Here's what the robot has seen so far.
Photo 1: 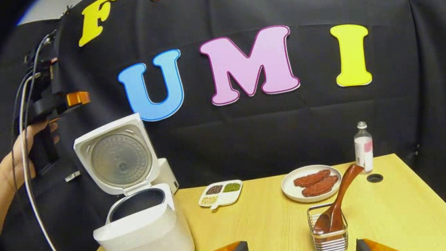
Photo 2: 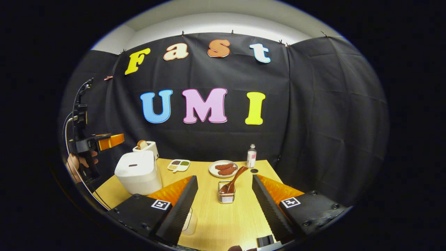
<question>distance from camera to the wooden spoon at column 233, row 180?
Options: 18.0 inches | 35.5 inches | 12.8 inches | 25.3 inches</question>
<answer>18.0 inches</answer>
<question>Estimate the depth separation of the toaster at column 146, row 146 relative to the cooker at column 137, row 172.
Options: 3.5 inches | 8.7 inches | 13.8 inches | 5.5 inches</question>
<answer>13.8 inches</answer>
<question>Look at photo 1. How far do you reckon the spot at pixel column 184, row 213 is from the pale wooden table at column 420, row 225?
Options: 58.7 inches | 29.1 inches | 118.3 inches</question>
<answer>29.1 inches</answer>
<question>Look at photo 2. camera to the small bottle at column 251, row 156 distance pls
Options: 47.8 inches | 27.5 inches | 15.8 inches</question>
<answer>27.5 inches</answer>
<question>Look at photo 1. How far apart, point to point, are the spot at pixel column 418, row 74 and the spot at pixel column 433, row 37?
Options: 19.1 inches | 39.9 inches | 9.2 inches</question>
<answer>9.2 inches</answer>
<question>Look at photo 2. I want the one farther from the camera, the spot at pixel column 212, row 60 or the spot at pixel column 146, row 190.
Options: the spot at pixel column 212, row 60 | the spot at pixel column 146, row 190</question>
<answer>the spot at pixel column 212, row 60</answer>
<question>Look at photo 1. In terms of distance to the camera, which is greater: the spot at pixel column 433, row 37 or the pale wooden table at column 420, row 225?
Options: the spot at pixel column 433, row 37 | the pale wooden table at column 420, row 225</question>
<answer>the spot at pixel column 433, row 37</answer>
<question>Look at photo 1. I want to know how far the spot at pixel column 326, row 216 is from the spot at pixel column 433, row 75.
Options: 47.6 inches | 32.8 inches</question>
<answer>32.8 inches</answer>
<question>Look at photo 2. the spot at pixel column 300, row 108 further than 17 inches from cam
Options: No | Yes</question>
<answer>Yes</answer>
